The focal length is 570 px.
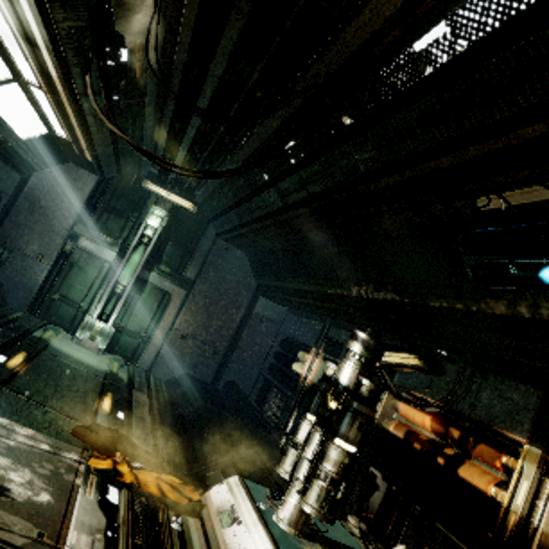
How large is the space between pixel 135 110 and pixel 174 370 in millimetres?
8520

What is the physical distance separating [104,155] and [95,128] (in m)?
2.55

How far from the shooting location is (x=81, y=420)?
8643mm

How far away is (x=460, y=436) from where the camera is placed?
7457 millimetres

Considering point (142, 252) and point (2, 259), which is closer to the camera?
point (2, 259)

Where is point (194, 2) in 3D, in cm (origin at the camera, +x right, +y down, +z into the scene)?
(-83, -278, 549)

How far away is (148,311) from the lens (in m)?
15.6

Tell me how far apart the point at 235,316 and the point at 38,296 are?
530 centimetres

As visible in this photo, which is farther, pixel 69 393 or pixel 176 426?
pixel 176 426

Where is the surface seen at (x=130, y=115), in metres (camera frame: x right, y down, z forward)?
(-2.49, -2.72, 9.38)

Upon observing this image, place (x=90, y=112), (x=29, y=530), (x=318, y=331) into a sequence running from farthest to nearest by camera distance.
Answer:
(x=318, y=331), (x=90, y=112), (x=29, y=530)

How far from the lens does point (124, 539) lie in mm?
5727

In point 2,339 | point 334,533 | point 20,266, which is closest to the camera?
point 334,533

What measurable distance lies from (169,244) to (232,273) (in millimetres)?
1925

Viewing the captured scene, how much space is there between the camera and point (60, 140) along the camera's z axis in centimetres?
1226

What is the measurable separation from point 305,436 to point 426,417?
1891 mm

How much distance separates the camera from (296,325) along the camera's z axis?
15.1 meters

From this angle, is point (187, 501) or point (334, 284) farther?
point (334, 284)

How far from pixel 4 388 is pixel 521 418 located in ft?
21.8

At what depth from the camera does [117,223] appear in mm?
15400

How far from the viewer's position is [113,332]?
50.7 feet

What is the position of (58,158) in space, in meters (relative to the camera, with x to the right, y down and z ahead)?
(-5.59, -2.99, 14.15)

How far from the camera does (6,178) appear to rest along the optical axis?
44.0 feet
